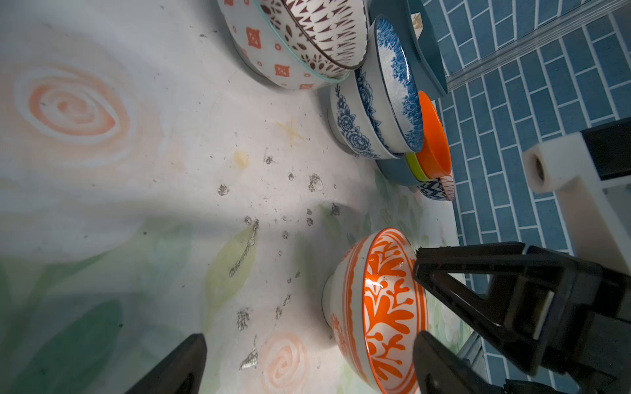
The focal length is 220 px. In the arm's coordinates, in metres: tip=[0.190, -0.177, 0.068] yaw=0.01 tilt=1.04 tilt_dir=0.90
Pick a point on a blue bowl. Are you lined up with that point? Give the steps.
Blue bowl: pixel (396, 172)
Spot straight below the gripper: (235, 318)
Gap right in the picture ~ 0.212 m
Gap up in the picture ~ 0.150 m
Picture right, in the arm's axes = (cos(yaw), sin(yaw)) = (cos(0.01), sin(0.01)) = (1.000, 0.010)
Picture up, in the arm's axes = (-sin(yaw), cos(yaw)) = (-0.010, 1.000)
Move = gap right * picture right + gap up * picture up = 0.212 * (1.000, 0.010) + 0.150 * (-0.010, 1.000) = (0.210, 0.152) m
New position = tip + move = (0.190, -0.177) + (0.210, 0.152) = (0.400, -0.025) m
Length of the move = sqrt(0.210**2 + 0.152**2) = 0.259 m
Lined up (within 0.02 m)? 0.259 >= 0.02, so no
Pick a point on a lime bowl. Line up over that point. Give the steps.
Lime bowl: pixel (416, 167)
Spot straight below the gripper: (235, 318)
Gap right in the picture ~ 0.208 m
Gap up in the picture ~ 0.147 m
Picture right, in the arm's axes = (cos(yaw), sin(yaw)) = (cos(0.01), sin(0.01)) = (1.000, 0.010)
Picture up, in the arm's axes = (-sin(yaw), cos(yaw)) = (-0.010, 1.000)
Move = gap right * picture right + gap up * picture up = 0.208 * (1.000, 0.010) + 0.147 * (-0.010, 1.000) = (0.207, 0.149) m
New position = tip + move = (0.190, -0.177) + (0.207, 0.149) = (0.397, -0.028) m
Length of the move = sqrt(0.207**2 + 0.149**2) = 0.255 m
Lined up before moving (within 0.02 m)? 0.255 >= 0.02, so no
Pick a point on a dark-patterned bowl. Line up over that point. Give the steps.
Dark-patterned bowl: pixel (432, 189)
Spot straight below the gripper: (235, 318)
Gap right in the picture ~ 0.319 m
Gap up in the picture ~ 0.150 m
Picture right, in the arm's axes = (cos(yaw), sin(yaw)) = (cos(0.01), sin(0.01)) = (1.000, 0.010)
Picture up, in the arm's axes = (-sin(yaw), cos(yaw)) = (-0.010, 1.000)
Move = gap right * picture right + gap up * picture up = 0.319 * (1.000, 0.010) + 0.150 * (-0.010, 1.000) = (0.318, 0.153) m
New position = tip + move = (0.190, -0.177) + (0.318, 0.153) = (0.508, -0.024) m
Length of the move = sqrt(0.318**2 + 0.153**2) = 0.353 m
Lined up before moving (within 0.02 m)? 0.353 >= 0.02, so no
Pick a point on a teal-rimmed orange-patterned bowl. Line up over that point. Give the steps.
Teal-rimmed orange-patterned bowl: pixel (270, 58)
Spot straight below the gripper: (235, 318)
Gap right in the picture ~ -0.014 m, after correcting for the viewing angle (in raw pixels, the point is right of the landing spot)
Gap up in the picture ~ 0.144 m
Picture right, in the arm's axes = (cos(yaw), sin(yaw)) = (cos(0.01), sin(0.01)) = (1.000, 0.010)
Picture up, in the arm's axes = (-sin(yaw), cos(yaw)) = (-0.010, 1.000)
Move = gap right * picture right + gap up * picture up = -0.014 * (1.000, 0.010) + 0.144 * (-0.010, 1.000) = (-0.015, 0.144) m
New position = tip + move = (0.190, -0.177) + (-0.015, 0.144) = (0.175, -0.033) m
Length of the move = sqrt((-0.015)**2 + 0.144**2) = 0.145 m
Lined up before moving (within 0.02 m)? 0.145 >= 0.02, so no
